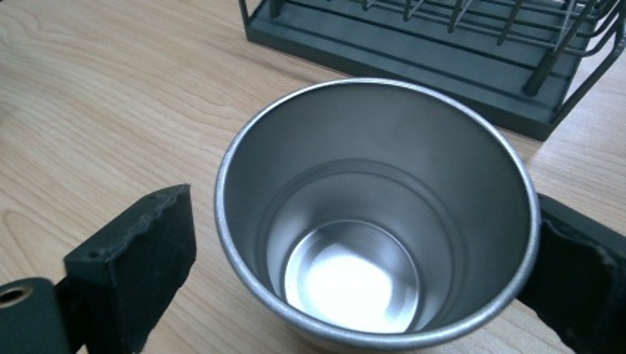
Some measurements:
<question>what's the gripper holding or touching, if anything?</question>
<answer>No clear grip; metal cup between the fingers</answer>
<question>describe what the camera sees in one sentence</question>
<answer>A shiny metal cup sits on a light wood-grain table between two black gripper fingers, with a dark wire rack behind it.</answer>
<question>Please tell me the depth of the cup at pixel (369, 221) as seen from the camera. Tell me briefly.</question>
<answer>I'd say 0.14 m.</answer>
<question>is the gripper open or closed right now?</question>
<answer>It's open, with its fingers spread wide apart.</answer>
